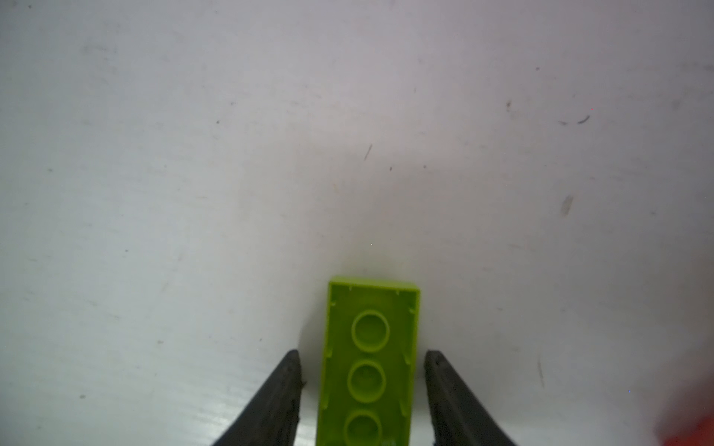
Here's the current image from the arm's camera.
* **the table @ (193, 154) distance from the spot at (263, 344):** 73 millimetres
* **camera depth of the table @ (193, 154):** 95 millimetres
* **the spot at (482, 147) depth:** 98 millimetres
* **distance from the oblong lime-green brick @ (370, 382) to the spot at (615, 352):** 98 millimetres
* **the spot at (263, 344) distance to camera:** 96 millimetres
